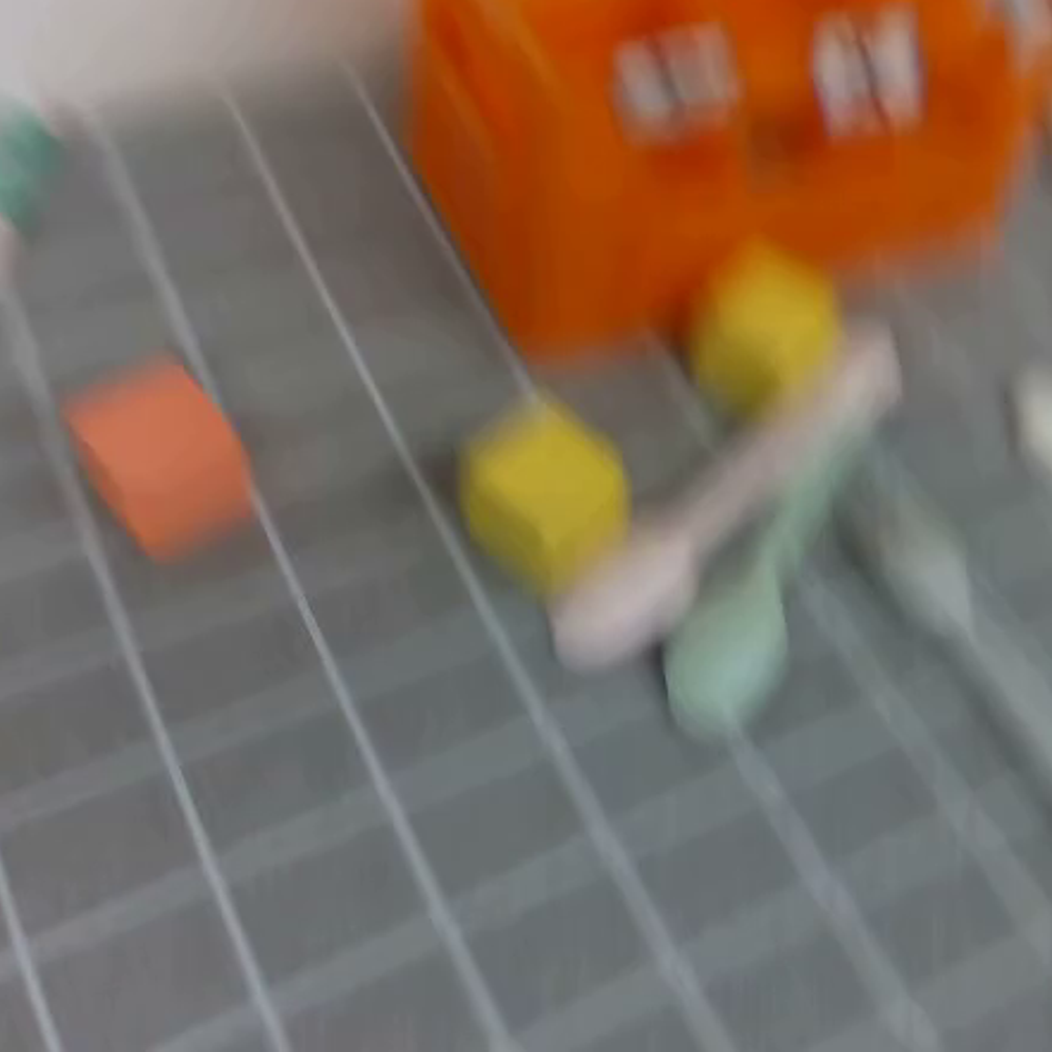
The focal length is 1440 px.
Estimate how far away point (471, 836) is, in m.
0.388
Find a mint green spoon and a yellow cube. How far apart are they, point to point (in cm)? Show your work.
Mint green spoon: pixel (726, 652), depth ≈ 42.2 cm
Yellow cube: pixel (542, 480), depth ≈ 41.5 cm
Offset in the image plane ≈ 7.3 cm
Depth offset = 42.2 - 41.5 = 0.7 cm
Distance = √(offset in the image plane² + depth offset²) = √(7.3² + 0.7²) = 7.3 cm
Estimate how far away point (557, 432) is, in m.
0.426
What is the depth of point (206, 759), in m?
0.392
